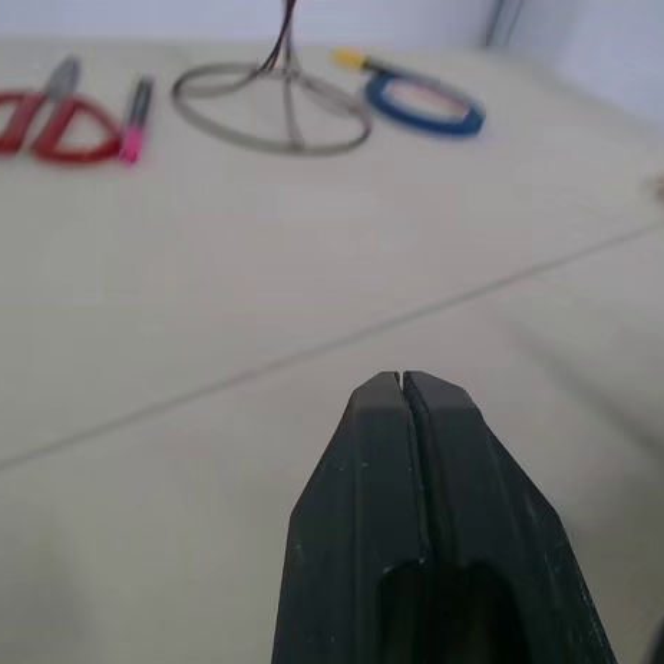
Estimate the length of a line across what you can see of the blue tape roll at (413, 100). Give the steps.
True span ≈ 11.6 cm
Endpoints: (366, 85), (482, 123)
Span in the image = √((482 − 366)² + (123 − 85)²) = 122 px
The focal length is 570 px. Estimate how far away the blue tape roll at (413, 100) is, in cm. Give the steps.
Depth = focal length × true span ÷ span in the image = 570 × 11.6 ÷ 122 = 54.2 cm
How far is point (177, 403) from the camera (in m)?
0.226
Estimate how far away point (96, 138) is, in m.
0.362
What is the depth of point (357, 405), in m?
0.079
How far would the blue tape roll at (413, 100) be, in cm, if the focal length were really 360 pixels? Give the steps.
Depth = focal length × true span ÷ span in the image = 360 × 11.6 ÷ 122 = 34.2 cm
